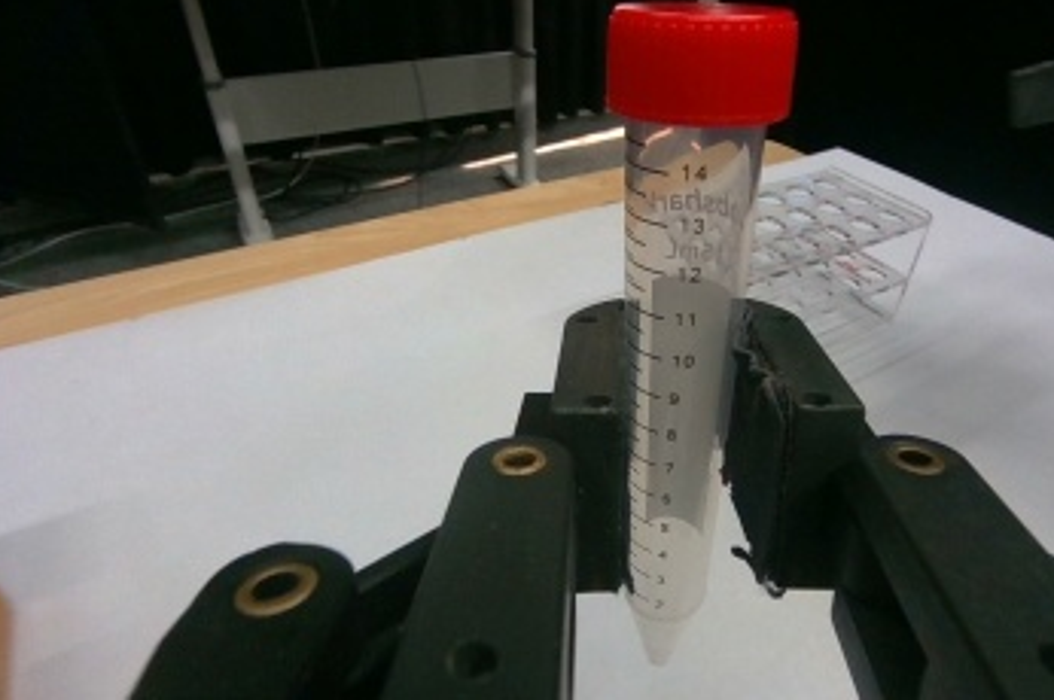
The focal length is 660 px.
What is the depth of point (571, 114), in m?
2.47
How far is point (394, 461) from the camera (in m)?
0.30
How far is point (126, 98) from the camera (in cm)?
173.1
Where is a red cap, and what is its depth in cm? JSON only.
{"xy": [699, 56], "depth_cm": 6.7}
